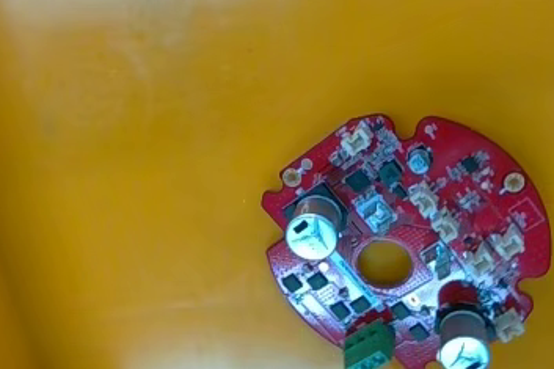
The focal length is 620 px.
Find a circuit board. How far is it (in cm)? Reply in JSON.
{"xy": [462, 214], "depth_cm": 19.3}
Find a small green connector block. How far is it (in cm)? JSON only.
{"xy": [368, 349], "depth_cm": 20.5}
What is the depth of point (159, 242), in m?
0.210
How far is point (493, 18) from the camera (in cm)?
18.8
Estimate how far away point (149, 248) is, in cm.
21.0
